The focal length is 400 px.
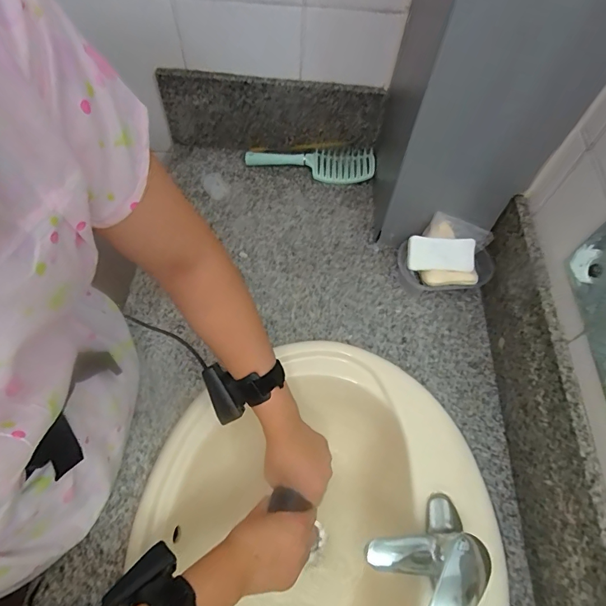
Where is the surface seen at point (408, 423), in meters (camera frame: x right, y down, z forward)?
(0.144, 0.164, 0.547)

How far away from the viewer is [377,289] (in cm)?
66.1

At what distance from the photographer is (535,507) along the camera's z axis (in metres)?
0.49

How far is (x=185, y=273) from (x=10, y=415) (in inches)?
6.74

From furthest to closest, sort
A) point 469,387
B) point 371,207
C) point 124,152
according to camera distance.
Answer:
1. point 371,207
2. point 469,387
3. point 124,152

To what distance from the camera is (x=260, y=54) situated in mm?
672

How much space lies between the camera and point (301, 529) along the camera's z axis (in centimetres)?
43.9

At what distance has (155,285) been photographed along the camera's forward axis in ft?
2.10

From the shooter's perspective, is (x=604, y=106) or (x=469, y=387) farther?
(x=469, y=387)

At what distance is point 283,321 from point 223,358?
211mm

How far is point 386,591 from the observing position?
0.50 meters

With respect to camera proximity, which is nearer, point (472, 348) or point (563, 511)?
point (563, 511)

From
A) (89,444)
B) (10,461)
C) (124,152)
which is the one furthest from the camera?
(89,444)

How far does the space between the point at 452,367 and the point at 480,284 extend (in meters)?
0.15

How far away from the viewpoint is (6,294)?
236 mm

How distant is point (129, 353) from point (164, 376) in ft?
0.23

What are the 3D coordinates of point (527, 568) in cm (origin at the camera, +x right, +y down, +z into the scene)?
(27.4, 32.3, 48.9)

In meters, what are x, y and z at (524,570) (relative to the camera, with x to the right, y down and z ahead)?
(0.270, 0.326, 0.489)

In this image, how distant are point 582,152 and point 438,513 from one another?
0.47 meters

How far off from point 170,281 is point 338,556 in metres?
0.48

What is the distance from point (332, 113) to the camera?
0.71 meters

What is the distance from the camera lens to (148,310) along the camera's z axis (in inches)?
24.52

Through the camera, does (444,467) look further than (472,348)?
No
